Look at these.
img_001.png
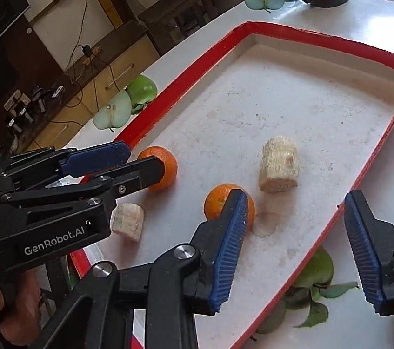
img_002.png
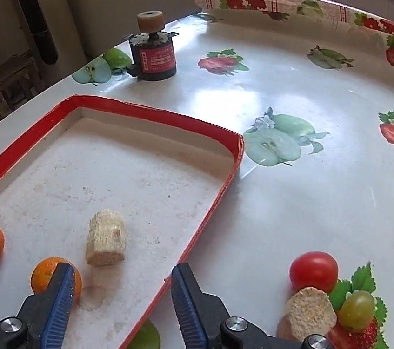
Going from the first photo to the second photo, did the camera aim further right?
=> yes
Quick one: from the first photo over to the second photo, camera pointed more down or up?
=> up
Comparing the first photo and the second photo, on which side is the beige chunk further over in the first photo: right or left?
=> right
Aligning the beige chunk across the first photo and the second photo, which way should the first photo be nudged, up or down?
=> down
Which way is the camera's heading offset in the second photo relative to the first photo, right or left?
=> right
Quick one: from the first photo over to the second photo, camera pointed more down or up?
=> up
